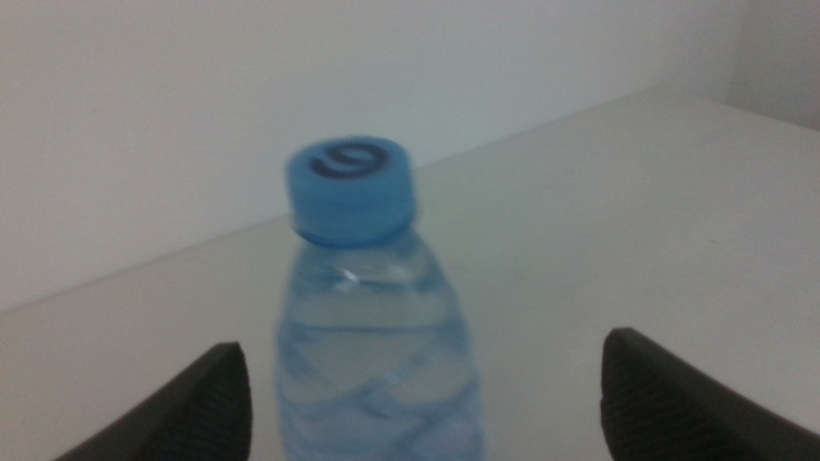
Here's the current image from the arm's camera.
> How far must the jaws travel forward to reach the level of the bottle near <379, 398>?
14.1 cm.
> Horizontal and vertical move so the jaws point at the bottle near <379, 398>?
Left 1.8 cm, down 11.1 cm.
